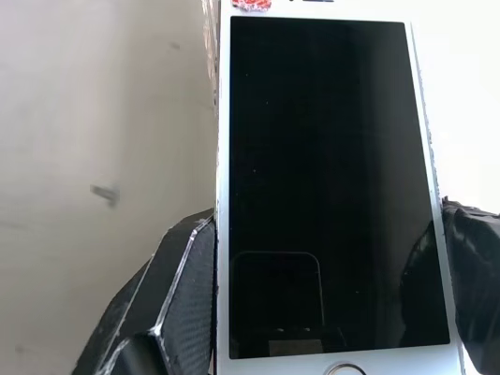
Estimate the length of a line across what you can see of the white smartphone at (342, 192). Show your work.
Actual span: about 5.4 cm
Edge pixels: (217, 192), (435, 192)
Span in the image = 435 - 217 = 218 px
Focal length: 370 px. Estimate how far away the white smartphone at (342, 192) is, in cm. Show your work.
Depth = focal length * actual span / span in the image = 370 * 5.4 / 218 = 9.2 cm
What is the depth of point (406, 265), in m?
0.086
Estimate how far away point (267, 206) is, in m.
0.087
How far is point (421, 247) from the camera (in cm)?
8.8
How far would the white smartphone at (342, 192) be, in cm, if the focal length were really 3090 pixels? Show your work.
Depth = focal length * actual span / span in the image = 3090 * 5.4 / 218 = 76.5 cm
